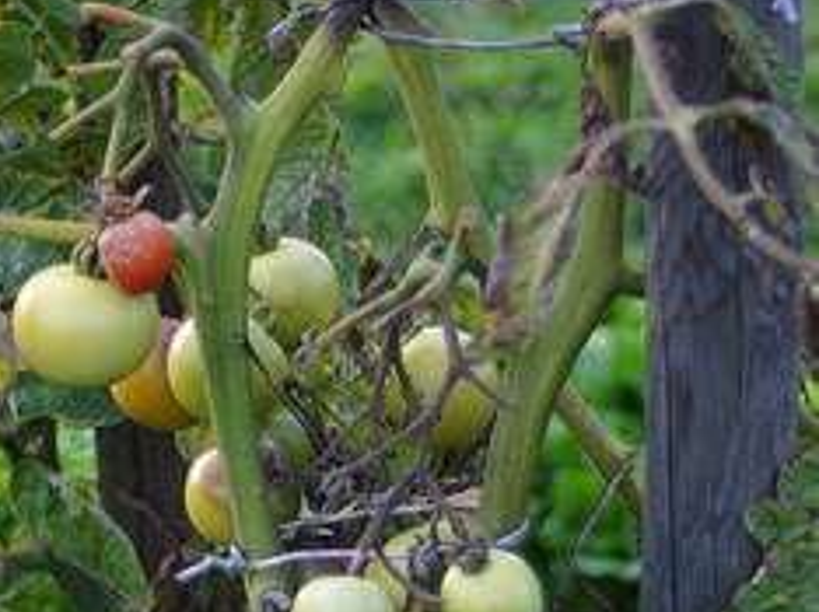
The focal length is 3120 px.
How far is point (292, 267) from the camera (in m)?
1.421
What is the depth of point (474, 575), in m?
1.272
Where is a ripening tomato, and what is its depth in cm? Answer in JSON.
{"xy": [82, 326], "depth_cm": 130.0}
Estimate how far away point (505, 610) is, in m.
1.262
